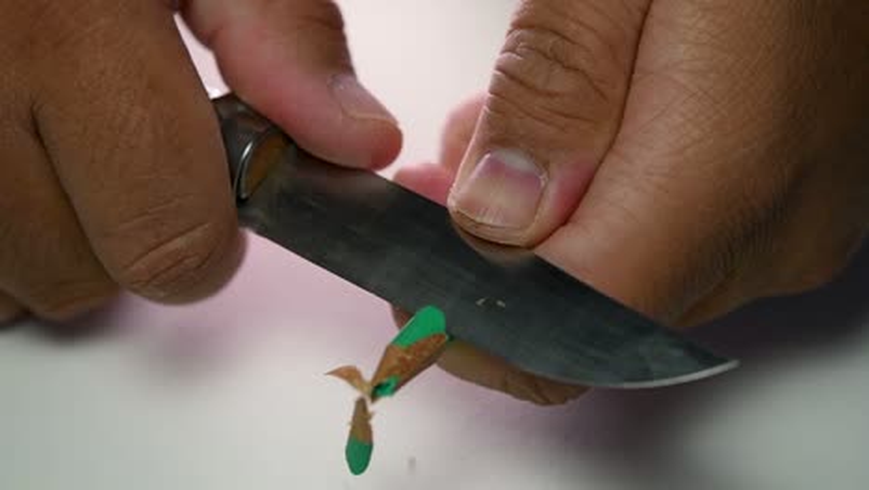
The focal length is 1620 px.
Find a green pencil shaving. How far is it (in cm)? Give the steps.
Location: (390, 377)
Endpoints: (348, 464), (437, 309)
Size in pixels = sqrt((437 - 348)^2 + (464 - 309)^2) = 179 px
Real size ≈ 2.9 cm
Distance = focal length * real size / size in pixels = 1620 * 2.9 / 179 = 26.2 cm
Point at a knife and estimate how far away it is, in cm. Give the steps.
Location: (444, 266)
Endpoints: (229, 158), (734, 366)
Size in pixels = sqrt((734 - 229)^2 + (366 - 158)^2) = 546 px
Real size ≈ 9.1 cm
Distance = focal length * real size / size in pixels = 1620 * 9.1 / 546 = 27.0 cm
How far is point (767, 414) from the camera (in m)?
0.304
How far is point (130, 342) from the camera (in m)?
0.322
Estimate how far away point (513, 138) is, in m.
0.280
